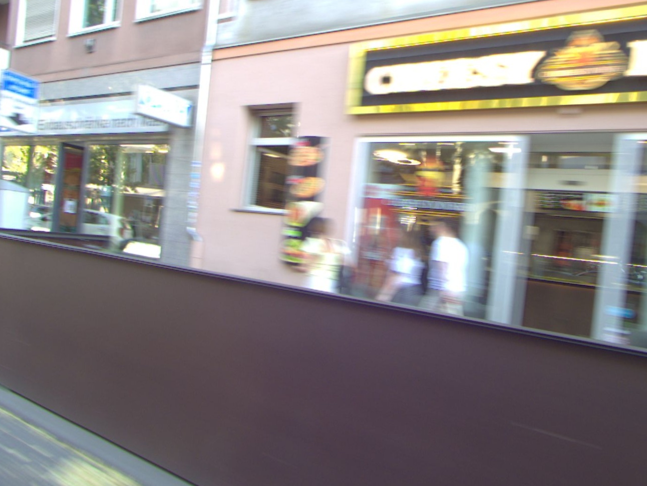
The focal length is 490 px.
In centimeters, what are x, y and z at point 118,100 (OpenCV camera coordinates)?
(-432, -289, 1062)

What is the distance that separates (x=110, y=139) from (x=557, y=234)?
31.4 ft

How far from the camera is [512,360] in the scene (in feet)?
19.6

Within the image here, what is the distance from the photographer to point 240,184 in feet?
28.9

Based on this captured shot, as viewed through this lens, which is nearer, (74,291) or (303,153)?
(74,291)

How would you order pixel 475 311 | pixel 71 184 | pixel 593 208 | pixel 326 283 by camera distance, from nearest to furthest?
pixel 326 283, pixel 475 311, pixel 593 208, pixel 71 184

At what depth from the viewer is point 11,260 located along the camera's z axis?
163 inches

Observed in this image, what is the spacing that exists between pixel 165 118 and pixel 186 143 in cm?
67

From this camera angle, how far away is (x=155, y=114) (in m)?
8.64

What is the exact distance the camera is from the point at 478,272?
689 centimetres

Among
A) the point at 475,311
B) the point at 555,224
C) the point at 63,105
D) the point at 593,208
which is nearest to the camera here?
the point at 475,311

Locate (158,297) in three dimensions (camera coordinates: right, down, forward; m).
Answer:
(-1.04, 0.33, 3.13)

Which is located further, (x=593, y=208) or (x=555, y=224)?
(x=555, y=224)

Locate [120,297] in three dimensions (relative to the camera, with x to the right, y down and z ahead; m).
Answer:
(-1.35, 0.35, 3.32)

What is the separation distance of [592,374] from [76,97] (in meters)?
11.4

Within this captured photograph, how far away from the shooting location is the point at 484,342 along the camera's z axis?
6.19 metres

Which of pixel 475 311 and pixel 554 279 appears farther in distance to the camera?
pixel 554 279

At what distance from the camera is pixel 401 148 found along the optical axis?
7568 millimetres

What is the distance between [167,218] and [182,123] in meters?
1.74

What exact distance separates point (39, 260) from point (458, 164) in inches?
359

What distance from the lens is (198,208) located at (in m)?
9.17

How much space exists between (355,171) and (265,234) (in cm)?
191

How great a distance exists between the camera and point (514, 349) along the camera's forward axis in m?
6.51
